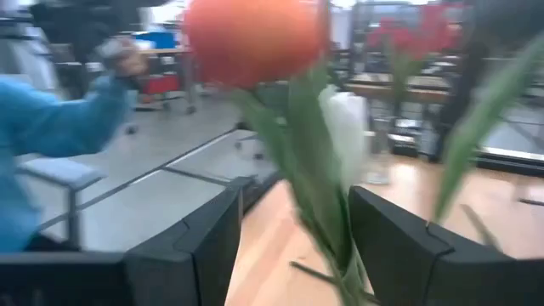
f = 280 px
If this photo were printed mirror-reversed across a two-page spread, which page would the green leaf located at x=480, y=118 be on, right or left? Left
If a crop mistakenly cut the green leaf out of the photo, which half was kept, left or right? Left
